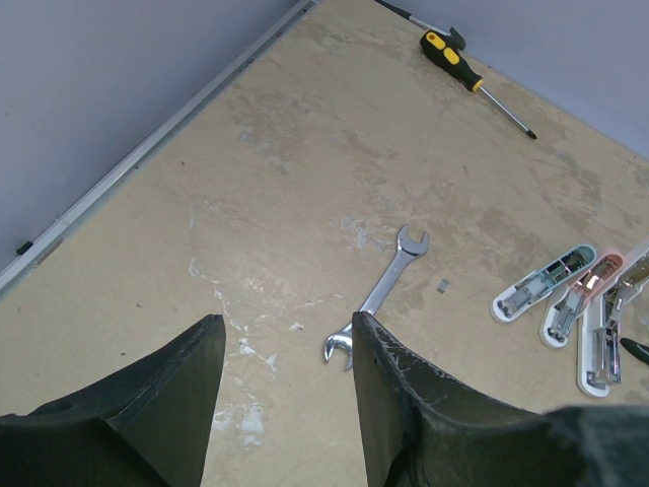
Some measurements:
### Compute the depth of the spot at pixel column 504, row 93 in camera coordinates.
59.3 cm

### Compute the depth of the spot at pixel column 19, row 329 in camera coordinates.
34.5 cm

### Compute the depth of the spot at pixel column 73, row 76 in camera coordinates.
36.0 cm

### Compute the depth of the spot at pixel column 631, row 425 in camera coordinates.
3.3 cm

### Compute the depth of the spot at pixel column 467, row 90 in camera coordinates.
57.9 cm

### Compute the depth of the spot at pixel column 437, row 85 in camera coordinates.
57.2 cm

